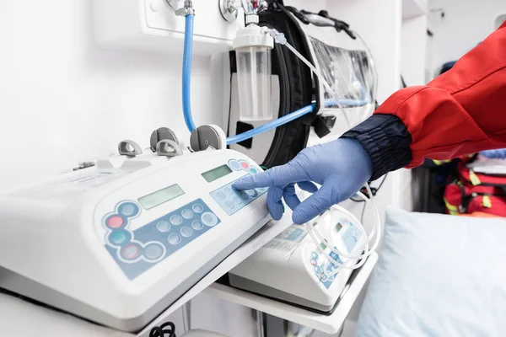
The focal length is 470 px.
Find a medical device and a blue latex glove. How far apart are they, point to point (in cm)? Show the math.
Medical device: at (303, 264), depth: about 65.8 cm
Blue latex glove: at (320, 170), depth: about 61.1 cm
Offset across the image: about 13.3 cm
Depth offset = 65.8 - 61.1 = 4.7 cm
Total distance = sqrt(offset across the image^2 + depth offset^2) = sqrt(13.3^2 + 4.7^2) = 14.1 cm
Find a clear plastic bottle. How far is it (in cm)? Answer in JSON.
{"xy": [254, 72], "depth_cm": 82.3}
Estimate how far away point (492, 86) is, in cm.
62.4
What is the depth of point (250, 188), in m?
0.57
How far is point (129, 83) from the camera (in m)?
0.76
